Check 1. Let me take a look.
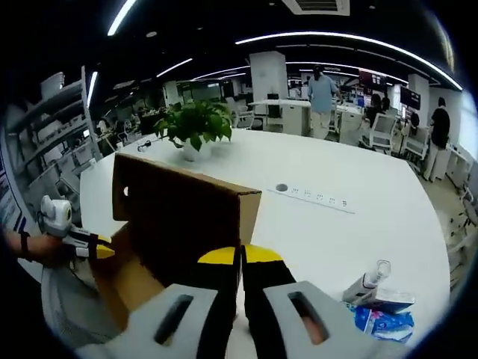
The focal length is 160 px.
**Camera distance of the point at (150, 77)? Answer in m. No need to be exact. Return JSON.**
{"value_m": 4.29}

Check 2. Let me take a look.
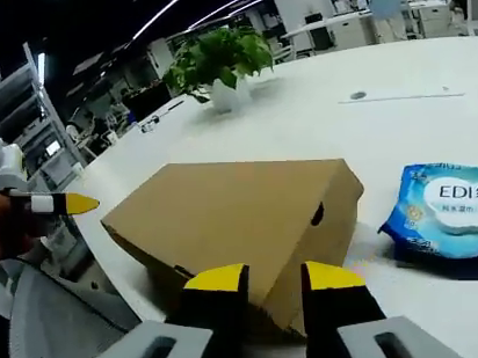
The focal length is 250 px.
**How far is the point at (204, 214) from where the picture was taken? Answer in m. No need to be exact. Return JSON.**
{"value_m": 0.22}

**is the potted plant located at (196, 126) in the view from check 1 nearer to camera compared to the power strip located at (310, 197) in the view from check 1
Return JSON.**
{"value": false}

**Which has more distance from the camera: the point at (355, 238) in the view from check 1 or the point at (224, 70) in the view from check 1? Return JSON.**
{"value": "point at (224, 70) in the view from check 1"}

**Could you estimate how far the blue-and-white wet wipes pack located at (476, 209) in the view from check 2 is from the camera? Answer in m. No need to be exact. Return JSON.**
{"value_m": 0.14}

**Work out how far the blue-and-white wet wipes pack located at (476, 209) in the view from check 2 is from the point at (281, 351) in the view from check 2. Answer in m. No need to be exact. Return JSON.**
{"value_m": 0.22}

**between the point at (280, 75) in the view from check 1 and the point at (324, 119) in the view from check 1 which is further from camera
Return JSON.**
{"value": "point at (280, 75) in the view from check 1"}

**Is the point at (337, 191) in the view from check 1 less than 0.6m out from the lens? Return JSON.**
{"value": true}

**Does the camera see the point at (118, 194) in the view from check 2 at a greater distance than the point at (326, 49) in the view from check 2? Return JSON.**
{"value": false}

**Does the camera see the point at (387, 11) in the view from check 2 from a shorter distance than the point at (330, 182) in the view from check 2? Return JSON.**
{"value": false}

